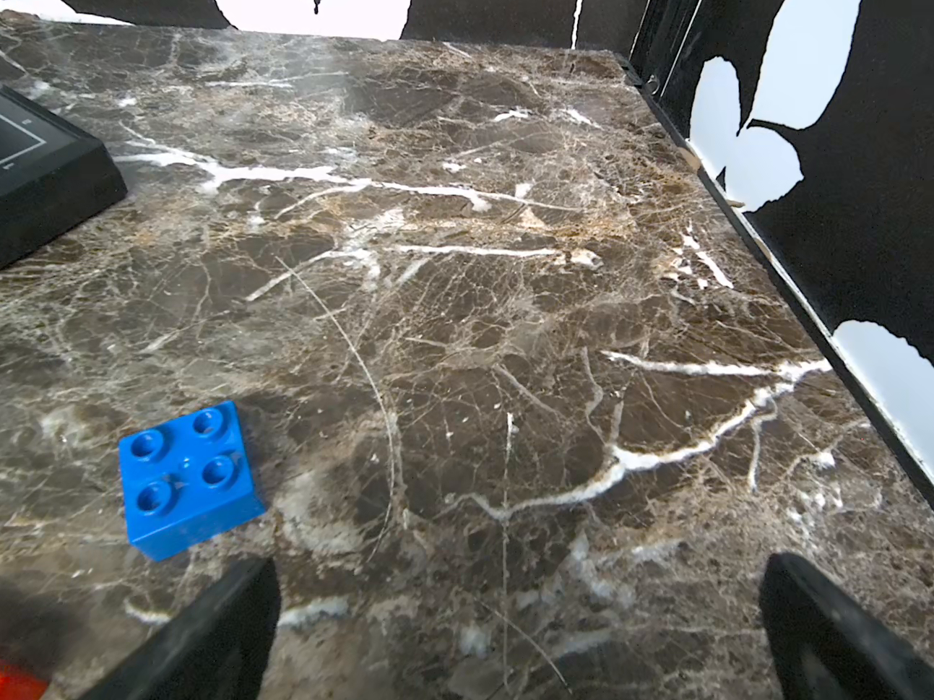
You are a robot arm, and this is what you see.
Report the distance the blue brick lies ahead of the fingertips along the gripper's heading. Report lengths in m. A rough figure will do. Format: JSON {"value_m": 0.04}
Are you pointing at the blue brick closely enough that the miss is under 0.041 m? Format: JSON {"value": false}
